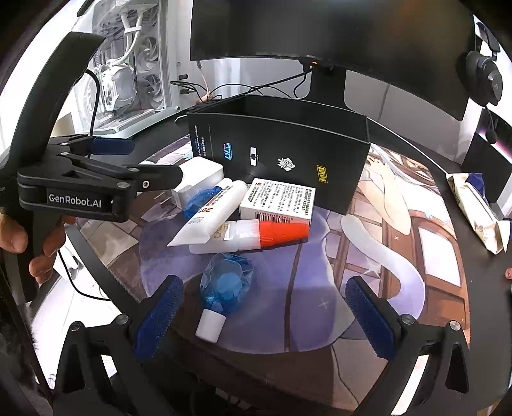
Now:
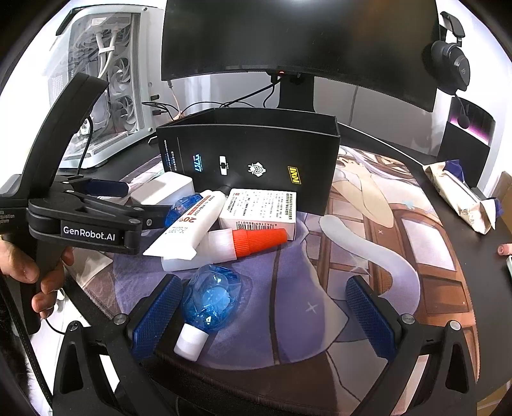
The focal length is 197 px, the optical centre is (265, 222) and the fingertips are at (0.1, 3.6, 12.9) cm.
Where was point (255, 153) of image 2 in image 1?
[285, 148]
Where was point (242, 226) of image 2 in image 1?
[261, 217]
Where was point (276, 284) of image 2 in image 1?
[294, 277]
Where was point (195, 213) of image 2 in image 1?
[213, 203]
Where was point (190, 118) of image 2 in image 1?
[221, 105]
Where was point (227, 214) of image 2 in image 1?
[247, 203]
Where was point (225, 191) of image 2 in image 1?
[247, 180]
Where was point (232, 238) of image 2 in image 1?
[258, 229]
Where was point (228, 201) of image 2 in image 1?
[249, 191]
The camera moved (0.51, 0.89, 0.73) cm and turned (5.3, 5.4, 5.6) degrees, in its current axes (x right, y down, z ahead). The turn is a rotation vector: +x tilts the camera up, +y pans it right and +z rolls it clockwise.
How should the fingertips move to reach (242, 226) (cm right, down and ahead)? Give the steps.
In image 1: (261, 217)
Lens distortion: small
Corrected for the turn = (261, 217) rotated by (-5.3, -5.4, -5.6) degrees = (243, 237)
Shift in y = 237 - 226 = 11 px
Pixels from centre = 237 - 222 = 15 px
Depth = (focal length * move down - pixels from centre * move ahead) / shift = (197 * 0.89 - 15 * 0.73) / 11 = (175.33 - 10.95) / 11 = 164.38 / 11 = 14.9 cm
Right of the camera = (x - centre x) * depth / focal length = (242 - 265) * 14.9 / 197 = -1.7 cm
Down from the camera = (y - centre y) * depth / focal length = (226 - 222) * 14.9 / 197 = 0.3 cm
Offset = (right, down, depth) - fingertips = (-1.7, 0.3, 14.9) - (0.1, 3.6, 12.9) = (-1.8, -3.3, 2.0) cm
Between the fingers? no
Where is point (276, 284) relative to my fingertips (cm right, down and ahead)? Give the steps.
In image 1: (294, 277)
Lens distortion: small
Corrected for the turn = (294, 277) rotated by (-5.3, -5.4, -5.6) degrees = (282, 294)
Shift in y = 294 - 284 = 10 px
Pixels from centre = 294 - 222 = 72 px
Depth = (focal length * move down - pixels from centre * move ahead) / shift = (197 * 0.89 - 72 * 0.73) / 10 = (175.33 - 52.56) / 10 = 122.77 / 10 = 12.3 cm
Right of the camera = (x - centre x) * depth / focal length = (276 - 265) * 12.3 / 197 = 0.7 cm
Down from the camera = (y - centre y) * depth / focal length = (284 - 222) * 12.3 / 197 = 3.9 cm
Offset = (right, down, depth) - fingertips = (0.7, 3.9, 12.3) - (0.1, 3.6, 12.9) = (0.6, 0.3, -0.6) cm
Between the fingers? yes
